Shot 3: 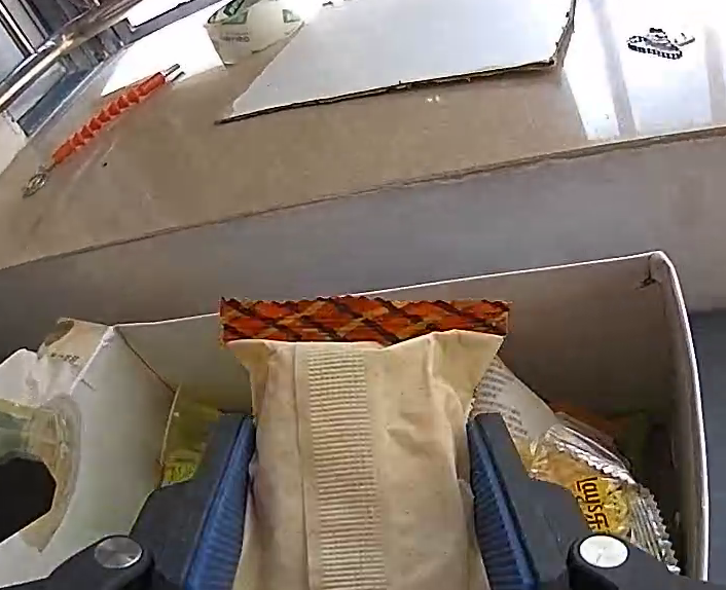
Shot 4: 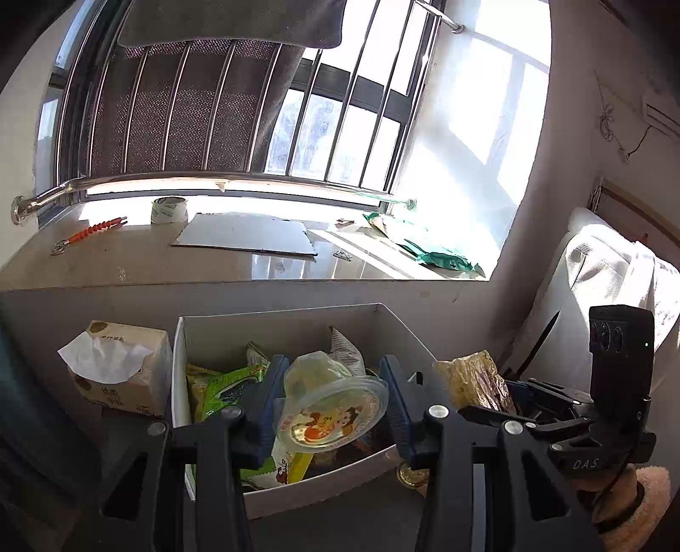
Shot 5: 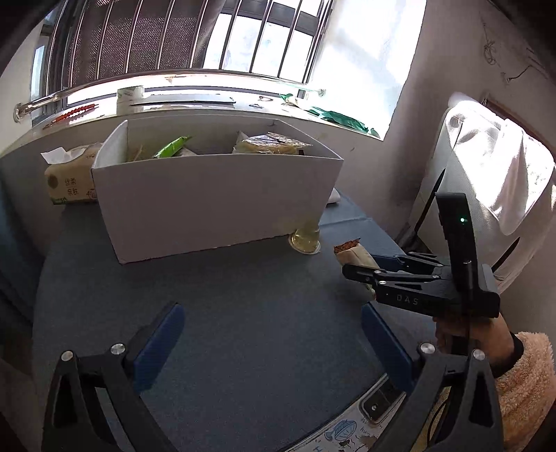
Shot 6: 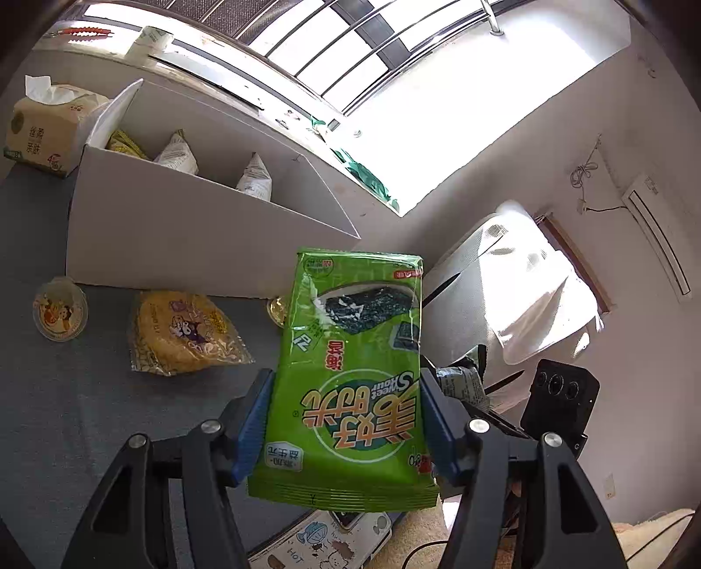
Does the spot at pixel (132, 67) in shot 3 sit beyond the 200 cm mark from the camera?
no
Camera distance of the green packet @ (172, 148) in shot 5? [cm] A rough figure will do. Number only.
24
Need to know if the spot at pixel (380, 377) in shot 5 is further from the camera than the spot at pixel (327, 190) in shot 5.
no
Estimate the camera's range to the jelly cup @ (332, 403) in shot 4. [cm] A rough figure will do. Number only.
10
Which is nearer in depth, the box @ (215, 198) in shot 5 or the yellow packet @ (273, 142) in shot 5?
box
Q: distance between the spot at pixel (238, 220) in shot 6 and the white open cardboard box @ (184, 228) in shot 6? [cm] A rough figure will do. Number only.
4
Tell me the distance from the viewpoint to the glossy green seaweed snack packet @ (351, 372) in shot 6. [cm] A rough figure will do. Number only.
10
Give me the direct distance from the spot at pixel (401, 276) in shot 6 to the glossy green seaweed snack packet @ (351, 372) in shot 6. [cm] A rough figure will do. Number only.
5
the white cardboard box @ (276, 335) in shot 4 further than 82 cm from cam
no
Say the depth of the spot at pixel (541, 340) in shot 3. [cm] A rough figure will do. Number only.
26
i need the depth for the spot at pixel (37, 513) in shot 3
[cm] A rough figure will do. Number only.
14
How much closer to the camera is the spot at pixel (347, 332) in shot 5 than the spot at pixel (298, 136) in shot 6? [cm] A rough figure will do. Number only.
28
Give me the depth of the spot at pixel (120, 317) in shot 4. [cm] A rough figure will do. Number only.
29
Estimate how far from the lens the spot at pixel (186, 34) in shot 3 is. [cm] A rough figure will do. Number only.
78
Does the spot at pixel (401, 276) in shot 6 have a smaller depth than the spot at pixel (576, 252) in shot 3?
yes
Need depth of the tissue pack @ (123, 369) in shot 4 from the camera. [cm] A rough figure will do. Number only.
21
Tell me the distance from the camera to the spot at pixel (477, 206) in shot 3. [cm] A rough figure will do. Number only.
31
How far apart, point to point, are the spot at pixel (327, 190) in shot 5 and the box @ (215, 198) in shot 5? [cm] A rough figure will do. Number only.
15
